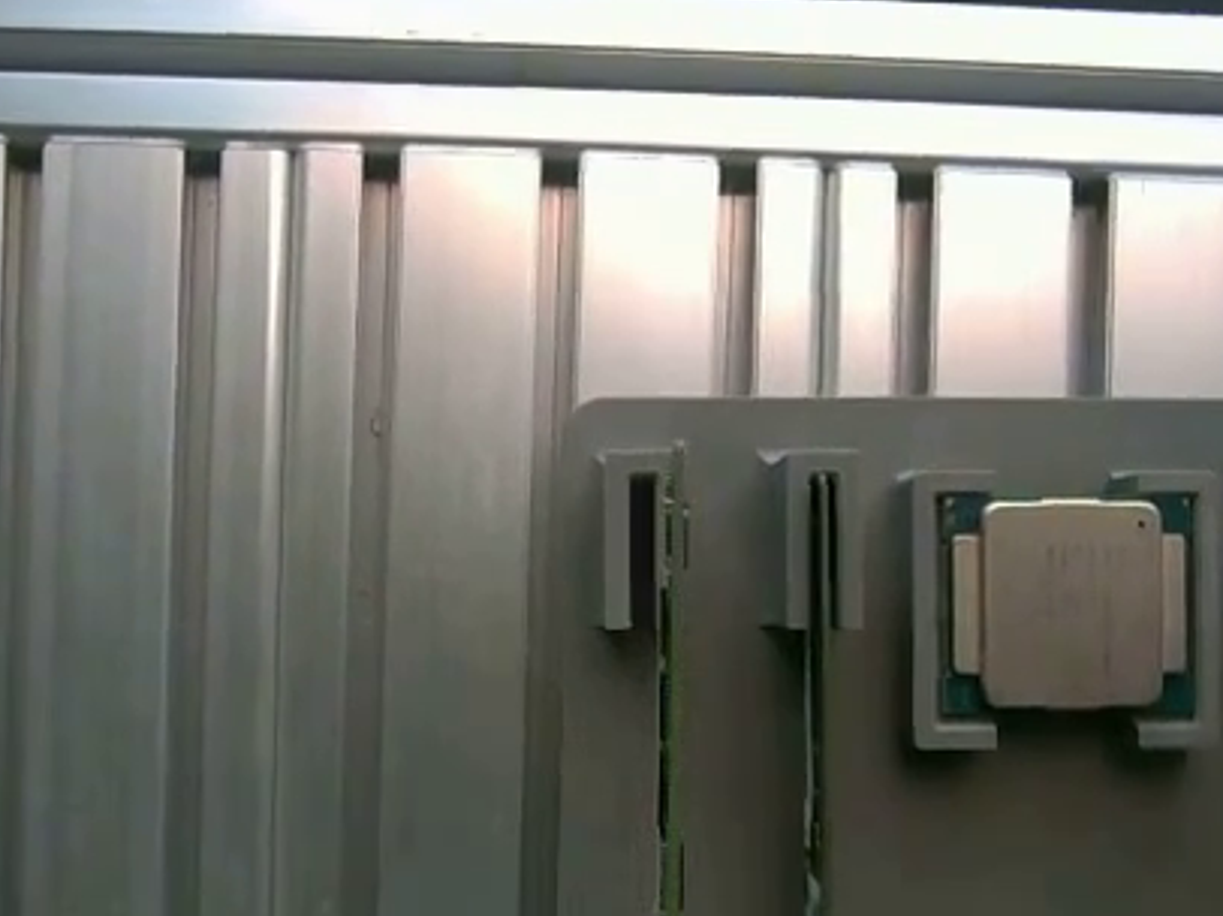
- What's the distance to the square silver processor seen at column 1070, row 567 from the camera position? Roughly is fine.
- Somewhere near 24 centimetres.
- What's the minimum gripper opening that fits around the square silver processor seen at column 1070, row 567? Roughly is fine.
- Close to 4 centimetres.
